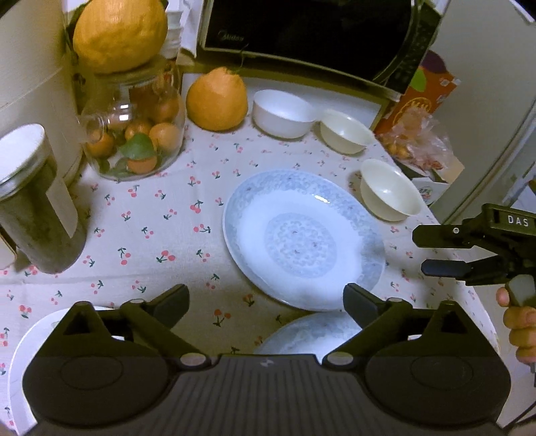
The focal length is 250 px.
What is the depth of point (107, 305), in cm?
16.8
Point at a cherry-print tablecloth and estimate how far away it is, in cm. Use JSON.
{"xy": [150, 221], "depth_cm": 22.6}
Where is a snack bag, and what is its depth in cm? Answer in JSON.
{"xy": [415, 141], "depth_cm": 60.0}
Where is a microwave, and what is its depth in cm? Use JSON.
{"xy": [301, 30], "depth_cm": 28.6}
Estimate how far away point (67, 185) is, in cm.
21.2
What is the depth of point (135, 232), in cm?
21.5
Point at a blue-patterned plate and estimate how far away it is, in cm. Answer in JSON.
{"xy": [301, 236], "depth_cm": 25.8}
